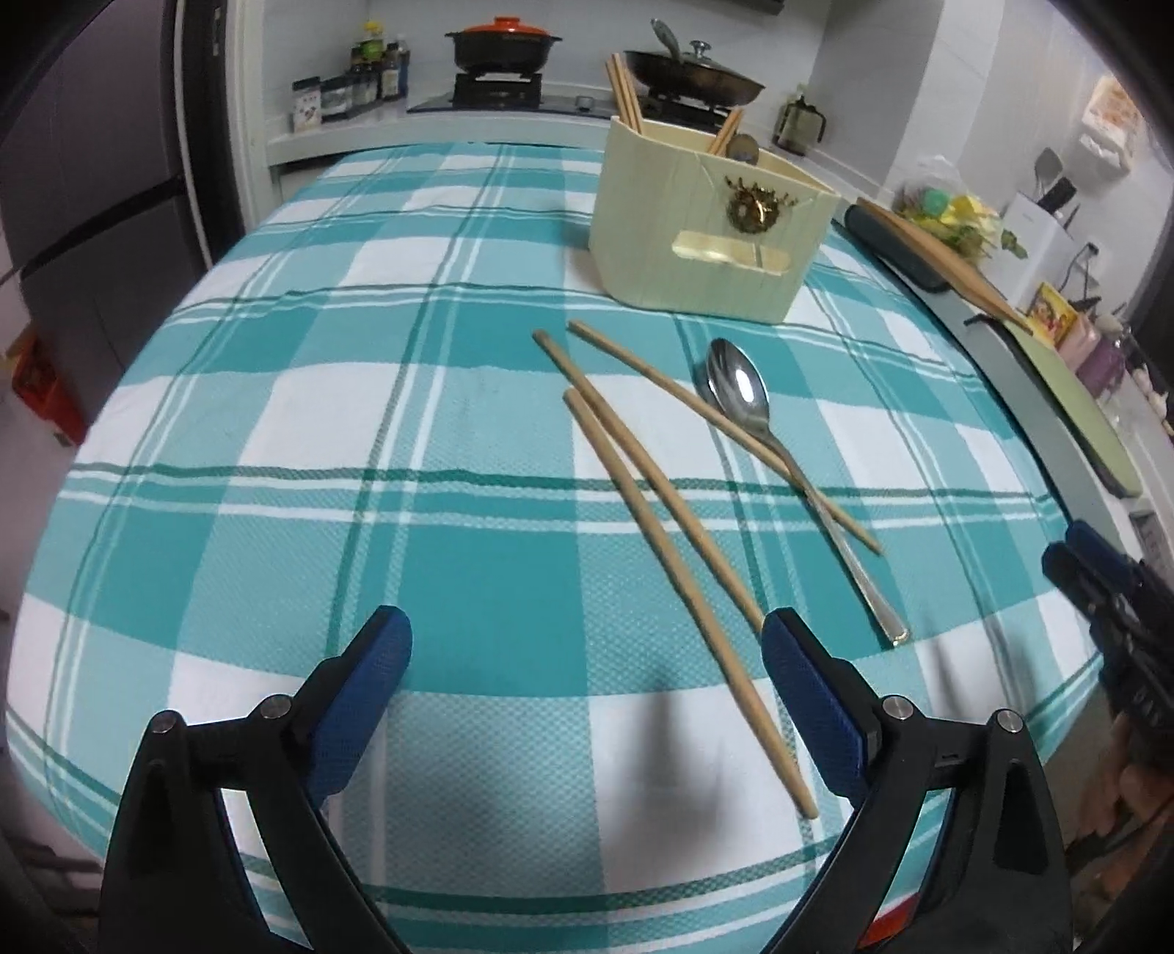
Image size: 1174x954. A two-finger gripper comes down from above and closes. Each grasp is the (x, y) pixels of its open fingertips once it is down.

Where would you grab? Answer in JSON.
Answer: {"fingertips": [[688, 381], [776, 397]]}

